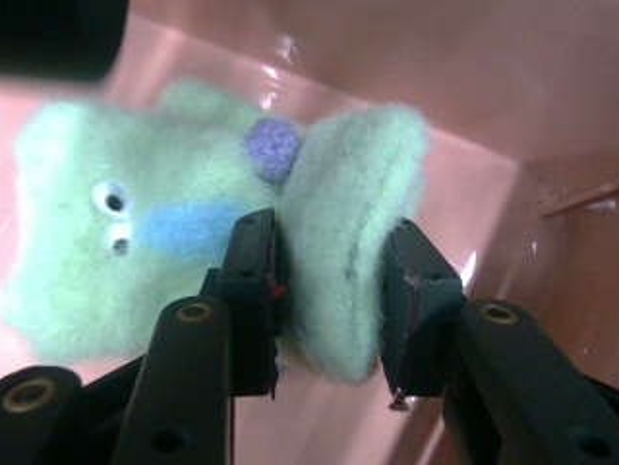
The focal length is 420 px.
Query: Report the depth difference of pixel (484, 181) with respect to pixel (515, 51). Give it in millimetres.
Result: 42 mm behind.
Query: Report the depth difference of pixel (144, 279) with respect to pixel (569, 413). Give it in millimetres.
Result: 32 mm behind.
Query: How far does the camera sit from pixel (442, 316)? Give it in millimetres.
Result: Approximately 74 mm.
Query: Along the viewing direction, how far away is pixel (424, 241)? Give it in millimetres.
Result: Pixel (424, 241) sits about 85 mm away.
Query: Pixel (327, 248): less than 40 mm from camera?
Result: No
